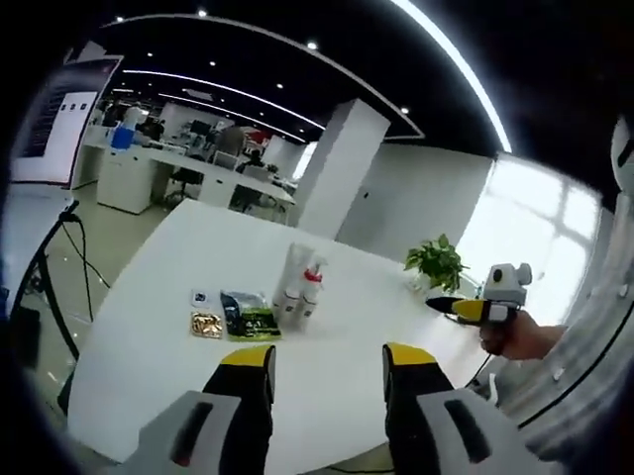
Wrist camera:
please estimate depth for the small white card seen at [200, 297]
That's 39.3 cm.
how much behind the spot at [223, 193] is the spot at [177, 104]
That's about 169.7 cm.
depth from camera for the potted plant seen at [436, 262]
103.4 cm from the camera.
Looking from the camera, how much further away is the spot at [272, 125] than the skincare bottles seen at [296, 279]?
Roughly 452.9 cm farther from the camera.
